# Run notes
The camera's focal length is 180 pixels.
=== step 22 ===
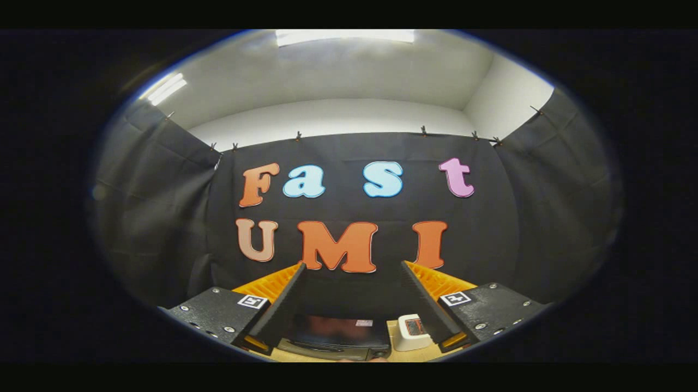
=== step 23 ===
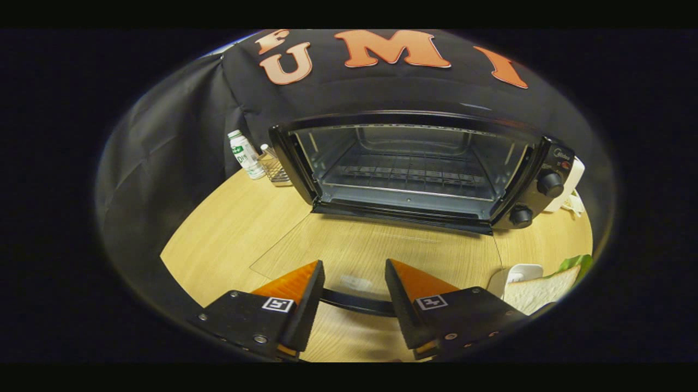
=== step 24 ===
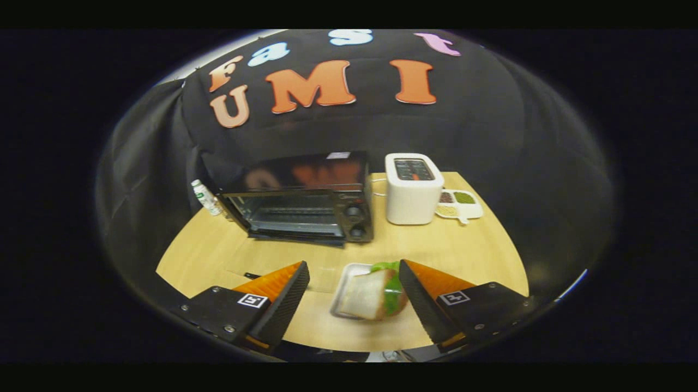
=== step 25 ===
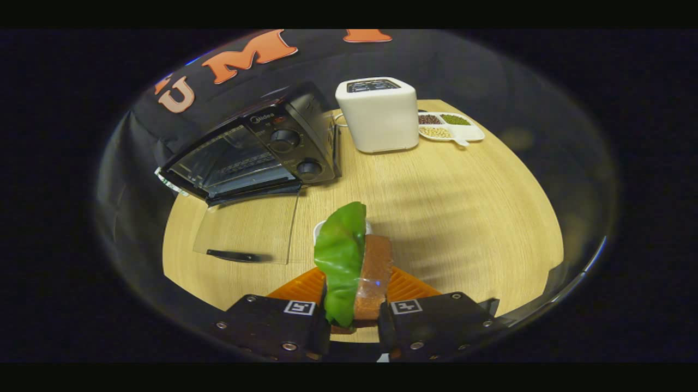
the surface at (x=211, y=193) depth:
33.7 cm
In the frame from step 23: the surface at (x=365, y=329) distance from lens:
16.3 cm
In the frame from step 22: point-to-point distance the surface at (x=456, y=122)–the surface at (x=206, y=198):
323.5 cm
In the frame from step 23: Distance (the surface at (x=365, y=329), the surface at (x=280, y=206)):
33.2 cm
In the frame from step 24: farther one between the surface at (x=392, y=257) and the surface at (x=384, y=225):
the surface at (x=384, y=225)
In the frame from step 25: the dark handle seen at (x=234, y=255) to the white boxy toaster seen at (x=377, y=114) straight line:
37.4 cm
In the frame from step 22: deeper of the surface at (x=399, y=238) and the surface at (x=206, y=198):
the surface at (x=206, y=198)
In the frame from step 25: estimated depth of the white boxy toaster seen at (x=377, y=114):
24.1 cm
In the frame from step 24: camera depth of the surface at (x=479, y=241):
35.5 cm
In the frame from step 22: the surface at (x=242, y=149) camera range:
104.6 cm
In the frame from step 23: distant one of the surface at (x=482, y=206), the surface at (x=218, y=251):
the surface at (x=218, y=251)
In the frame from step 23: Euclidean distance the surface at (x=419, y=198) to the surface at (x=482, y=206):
10.3 cm
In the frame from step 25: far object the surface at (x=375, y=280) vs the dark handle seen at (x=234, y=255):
the dark handle seen at (x=234, y=255)
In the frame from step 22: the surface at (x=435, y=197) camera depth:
84.1 cm
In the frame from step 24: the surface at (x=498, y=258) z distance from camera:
30.0 cm
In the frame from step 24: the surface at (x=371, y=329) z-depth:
23.8 cm
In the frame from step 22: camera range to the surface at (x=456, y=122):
218.8 cm
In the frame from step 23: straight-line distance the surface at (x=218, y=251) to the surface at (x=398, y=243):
37.7 cm
